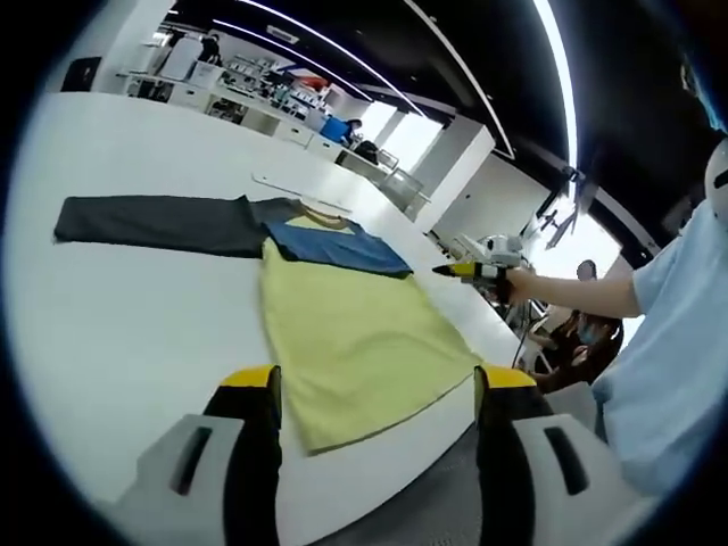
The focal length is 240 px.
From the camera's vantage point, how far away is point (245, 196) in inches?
13.67

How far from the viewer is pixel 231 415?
62 millimetres

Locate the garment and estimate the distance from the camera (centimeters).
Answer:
(353, 336), 27.5 centimeters

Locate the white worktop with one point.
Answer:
(125, 330)

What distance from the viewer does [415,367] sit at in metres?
0.293

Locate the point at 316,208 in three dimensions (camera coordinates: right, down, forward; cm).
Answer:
(-13.5, -13.4, 53.0)

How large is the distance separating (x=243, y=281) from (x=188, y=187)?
22.0 centimetres

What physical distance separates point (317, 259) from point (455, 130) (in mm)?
4839

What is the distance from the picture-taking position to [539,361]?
1339 millimetres

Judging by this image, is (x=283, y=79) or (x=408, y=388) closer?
(x=408, y=388)

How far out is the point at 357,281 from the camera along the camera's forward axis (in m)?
0.380

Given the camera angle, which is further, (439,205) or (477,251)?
(439,205)

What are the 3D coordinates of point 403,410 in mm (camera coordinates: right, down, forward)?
(30, 154, 224)

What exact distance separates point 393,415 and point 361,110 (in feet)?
24.611

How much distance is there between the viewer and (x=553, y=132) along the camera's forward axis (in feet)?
7.852

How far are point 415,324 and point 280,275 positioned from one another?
224mm

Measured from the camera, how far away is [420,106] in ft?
16.038

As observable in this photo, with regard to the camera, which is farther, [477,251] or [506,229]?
[506,229]

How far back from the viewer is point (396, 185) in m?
3.005
